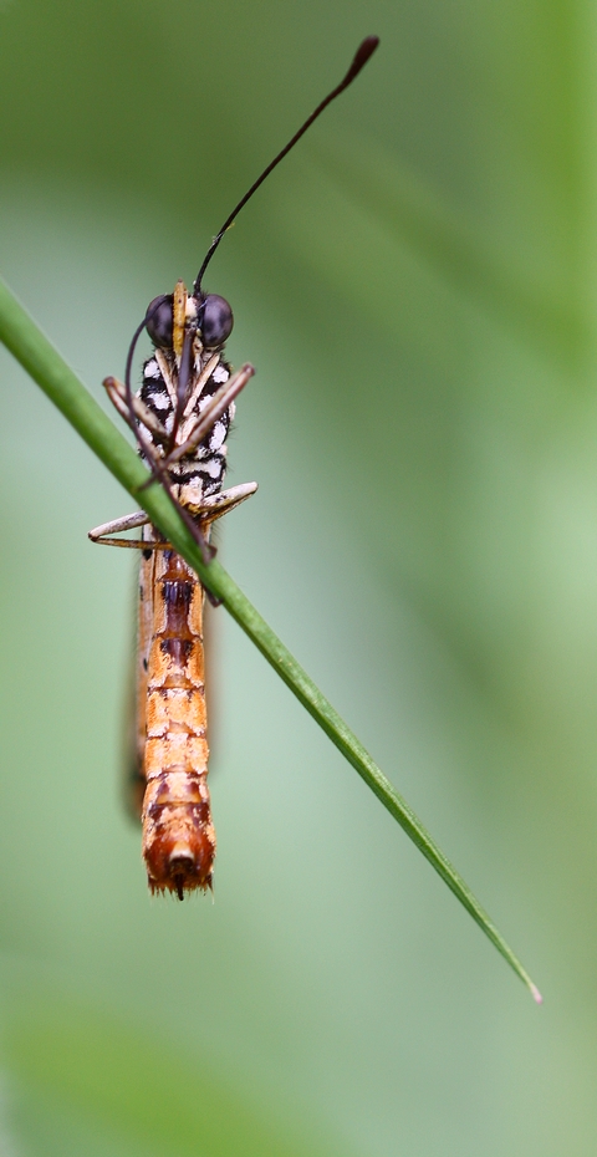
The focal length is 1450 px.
The span of the insect at pixel (x=164, y=577) along its longest direction is 0.029 m.
